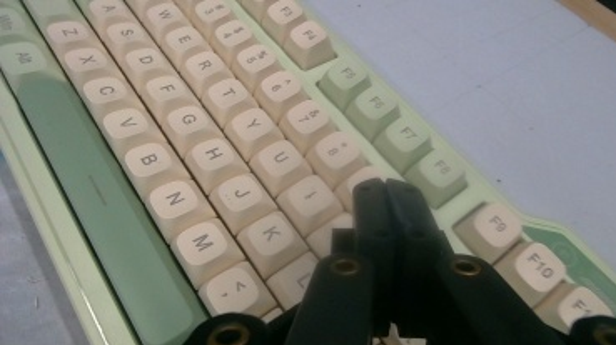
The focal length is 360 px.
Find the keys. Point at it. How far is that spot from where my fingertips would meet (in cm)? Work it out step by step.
Where the fingertips would meet: pixel (381, 221), depth ≈ 11.2 cm
Keys: pixel (276, 175), depth ≈ 12.9 cm
Forward = object depth − fingertip depth = 12.9 − 11.2 = 1.7 cm
Right of the fingertips ≈ -3.6 cm
Down from the fingertips ≈ -1.5 cm
Distance = √(forward² + right² + down²) = √(1.7² + (-3.6)² + (-1.5)²) = 4.3 cm
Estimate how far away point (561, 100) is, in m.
0.235
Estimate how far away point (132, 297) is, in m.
0.103
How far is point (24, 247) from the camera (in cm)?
13.1
